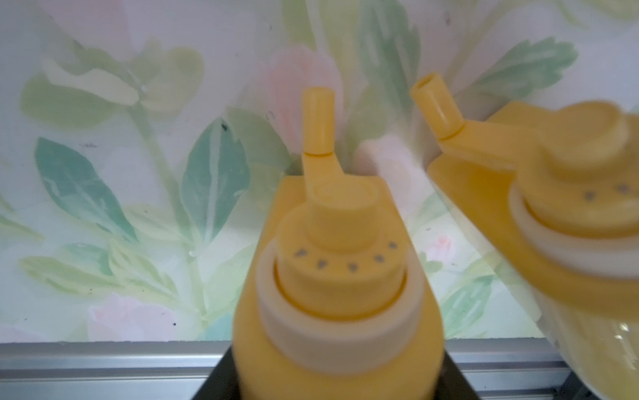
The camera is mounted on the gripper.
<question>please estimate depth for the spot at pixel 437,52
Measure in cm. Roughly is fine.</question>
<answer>around 10 centimeters</answer>
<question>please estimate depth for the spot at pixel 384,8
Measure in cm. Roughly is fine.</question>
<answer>around 9 centimeters</answer>
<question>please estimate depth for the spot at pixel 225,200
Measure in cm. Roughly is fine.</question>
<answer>around 13 centimeters</answer>
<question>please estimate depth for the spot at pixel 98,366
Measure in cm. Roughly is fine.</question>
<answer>around 17 centimeters</answer>
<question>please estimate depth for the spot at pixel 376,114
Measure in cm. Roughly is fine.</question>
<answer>around 11 centimeters</answer>
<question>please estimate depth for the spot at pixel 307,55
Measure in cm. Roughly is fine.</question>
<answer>around 10 centimeters</answer>
